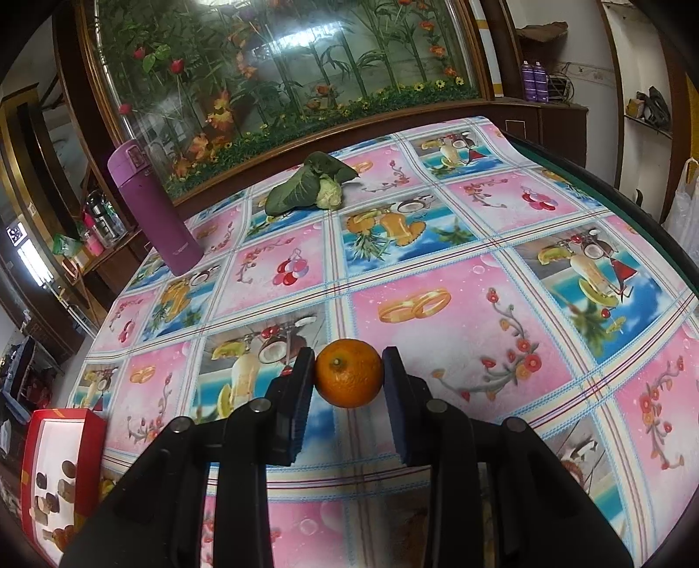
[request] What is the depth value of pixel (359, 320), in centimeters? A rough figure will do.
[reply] About 20 cm
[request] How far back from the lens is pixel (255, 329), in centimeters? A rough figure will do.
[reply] About 22 cm
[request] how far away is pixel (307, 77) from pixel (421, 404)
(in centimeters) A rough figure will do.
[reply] About 131 cm
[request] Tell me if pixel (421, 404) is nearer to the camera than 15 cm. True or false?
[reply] True
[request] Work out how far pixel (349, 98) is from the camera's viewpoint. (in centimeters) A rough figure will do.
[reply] About 100 cm
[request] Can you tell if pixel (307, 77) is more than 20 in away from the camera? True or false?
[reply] True
